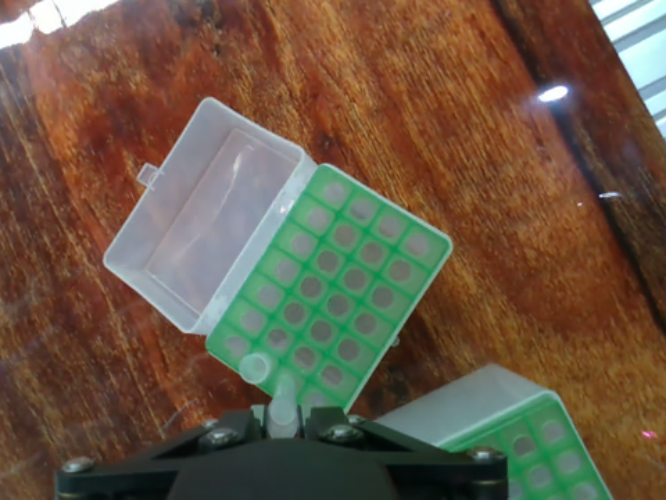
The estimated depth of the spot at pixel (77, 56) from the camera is 18.9 in.
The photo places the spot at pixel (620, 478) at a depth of 18.3 in.
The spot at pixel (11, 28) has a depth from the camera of 19.0 in.
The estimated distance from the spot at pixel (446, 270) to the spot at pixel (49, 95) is 13.2 in.
